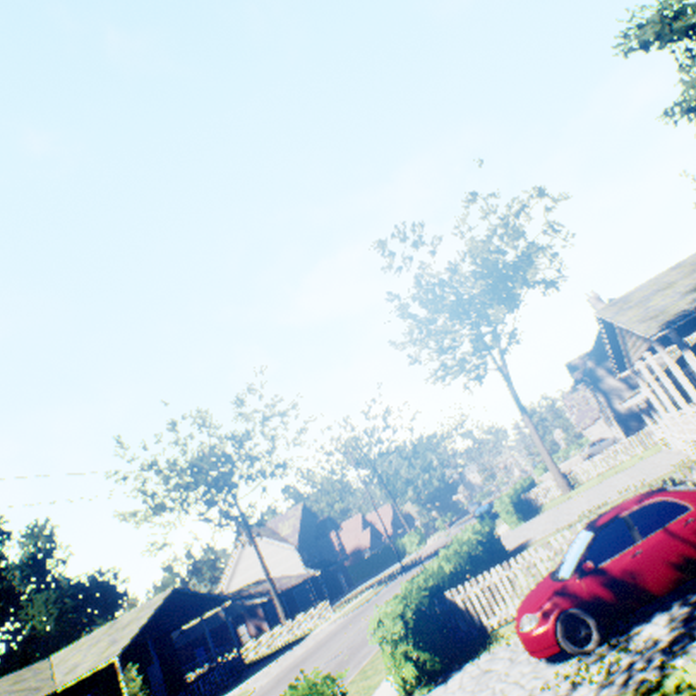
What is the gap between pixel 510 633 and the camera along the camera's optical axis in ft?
43.6

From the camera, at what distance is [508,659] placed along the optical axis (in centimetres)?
1157

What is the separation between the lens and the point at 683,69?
4691cm

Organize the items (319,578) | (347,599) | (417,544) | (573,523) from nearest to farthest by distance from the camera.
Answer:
(573,523), (347,599), (319,578), (417,544)

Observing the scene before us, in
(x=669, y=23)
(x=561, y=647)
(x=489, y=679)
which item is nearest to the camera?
(x=561, y=647)

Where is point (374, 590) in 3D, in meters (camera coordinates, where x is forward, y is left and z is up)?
(45.22, -2.36, -19.03)

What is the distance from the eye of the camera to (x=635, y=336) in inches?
764

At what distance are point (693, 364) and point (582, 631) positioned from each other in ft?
29.5

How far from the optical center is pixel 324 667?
2305cm

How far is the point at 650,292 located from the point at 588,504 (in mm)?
12684

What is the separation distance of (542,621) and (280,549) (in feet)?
191

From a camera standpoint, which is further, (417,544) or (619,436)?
(417,544)

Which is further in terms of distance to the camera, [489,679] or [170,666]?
[170,666]

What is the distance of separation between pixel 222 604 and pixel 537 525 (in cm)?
2383

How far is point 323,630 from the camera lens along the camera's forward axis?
3755 cm

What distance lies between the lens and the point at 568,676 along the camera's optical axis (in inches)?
357

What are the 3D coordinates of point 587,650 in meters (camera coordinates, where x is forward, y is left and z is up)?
(9.49, -4.10, -5.08)

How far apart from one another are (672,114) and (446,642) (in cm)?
5525

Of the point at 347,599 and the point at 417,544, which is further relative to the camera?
the point at 417,544

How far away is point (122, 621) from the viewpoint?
37308mm

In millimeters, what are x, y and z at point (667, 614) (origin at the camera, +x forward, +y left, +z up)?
(9189, -5373, -4402)

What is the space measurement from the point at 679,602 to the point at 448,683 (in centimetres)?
533

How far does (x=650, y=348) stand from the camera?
19770mm
